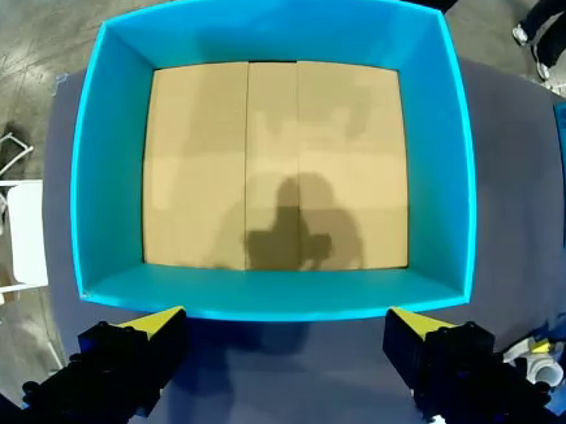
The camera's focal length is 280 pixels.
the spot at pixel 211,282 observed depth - 27.8 cm
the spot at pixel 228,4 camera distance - 21.8 cm
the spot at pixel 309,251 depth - 33.7 cm
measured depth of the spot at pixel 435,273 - 26.2 cm
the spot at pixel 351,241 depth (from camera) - 33.7 cm
